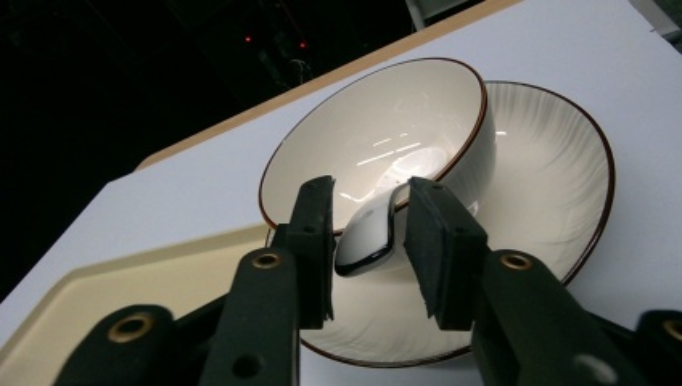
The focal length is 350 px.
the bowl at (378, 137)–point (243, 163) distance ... 24 centimetres
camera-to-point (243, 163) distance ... 40 centimetres
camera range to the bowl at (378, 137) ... 20 centimetres
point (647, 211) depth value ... 15 centimetres
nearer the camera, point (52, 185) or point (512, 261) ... point (512, 261)
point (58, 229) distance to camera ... 110 centimetres
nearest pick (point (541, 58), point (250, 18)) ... point (541, 58)
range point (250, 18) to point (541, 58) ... 178 centimetres
